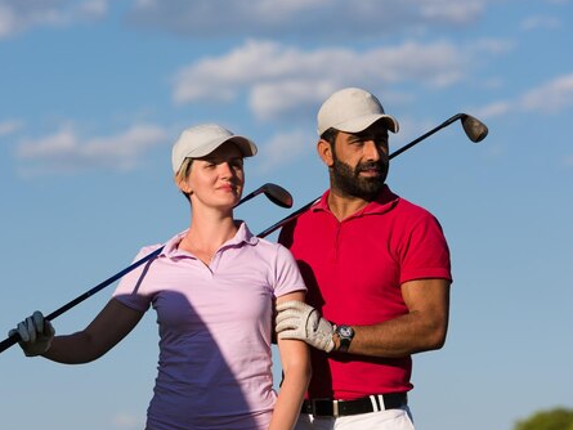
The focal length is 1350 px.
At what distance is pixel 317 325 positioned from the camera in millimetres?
5340

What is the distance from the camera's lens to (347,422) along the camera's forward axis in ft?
19.1

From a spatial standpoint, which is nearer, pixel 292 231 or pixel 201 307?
pixel 201 307

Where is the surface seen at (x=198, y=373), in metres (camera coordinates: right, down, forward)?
(-0.34, 0.61, 5.18)

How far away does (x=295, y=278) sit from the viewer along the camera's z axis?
5389mm

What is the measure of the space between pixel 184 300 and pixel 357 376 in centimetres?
98

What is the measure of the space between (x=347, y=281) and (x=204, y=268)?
0.83 meters

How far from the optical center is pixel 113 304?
5.59 m

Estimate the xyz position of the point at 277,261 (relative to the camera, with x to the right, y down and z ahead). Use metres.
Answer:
(-0.04, 0.19, 5.38)

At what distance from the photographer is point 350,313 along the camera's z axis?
19.2 feet

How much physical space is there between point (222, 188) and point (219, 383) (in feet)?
2.58

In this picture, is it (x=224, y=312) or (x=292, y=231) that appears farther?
(x=292, y=231)

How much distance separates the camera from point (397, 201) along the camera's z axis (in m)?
6.12

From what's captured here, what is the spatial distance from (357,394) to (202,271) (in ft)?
3.22

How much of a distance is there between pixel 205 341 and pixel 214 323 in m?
0.08

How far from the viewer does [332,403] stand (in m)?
5.83

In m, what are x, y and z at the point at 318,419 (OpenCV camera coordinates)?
(0.14, 0.89, 5.89)

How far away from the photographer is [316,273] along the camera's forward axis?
5.97 meters

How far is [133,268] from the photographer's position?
554 cm

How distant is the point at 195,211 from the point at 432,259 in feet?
3.52
